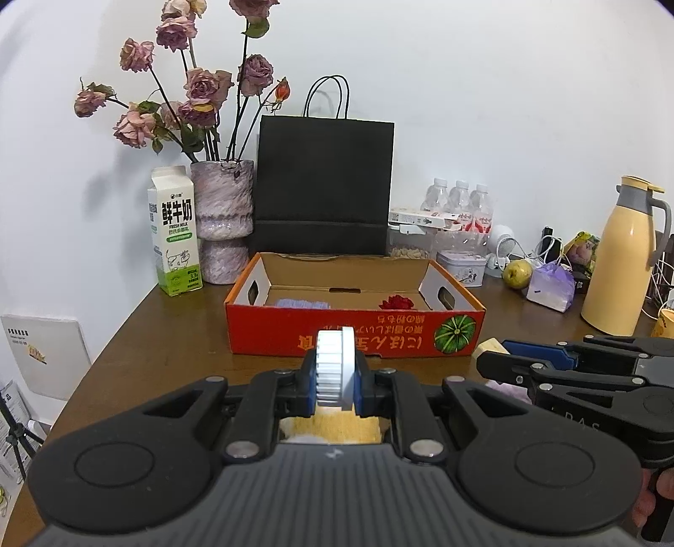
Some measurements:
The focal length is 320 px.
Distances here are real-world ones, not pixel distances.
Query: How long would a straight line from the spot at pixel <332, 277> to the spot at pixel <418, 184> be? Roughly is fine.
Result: About 322mm apart.
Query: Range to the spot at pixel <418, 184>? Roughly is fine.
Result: Maybe 701mm.
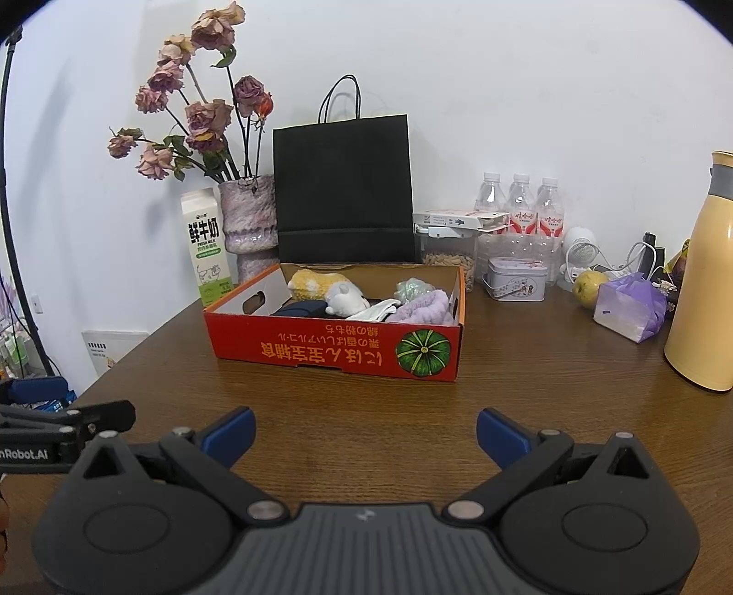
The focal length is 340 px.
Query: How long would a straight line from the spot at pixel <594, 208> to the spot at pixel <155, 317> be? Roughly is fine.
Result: About 1189mm apart.
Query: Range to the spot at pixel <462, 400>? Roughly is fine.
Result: Maybe 338mm.
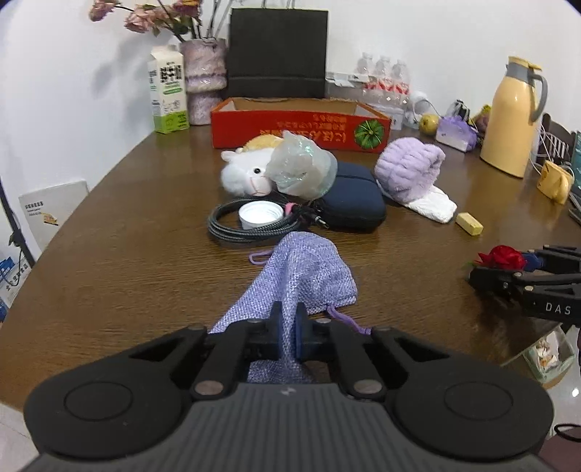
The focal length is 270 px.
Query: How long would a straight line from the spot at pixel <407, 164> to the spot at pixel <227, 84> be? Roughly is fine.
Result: About 542mm apart.
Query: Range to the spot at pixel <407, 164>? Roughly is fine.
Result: Maybe 279mm.
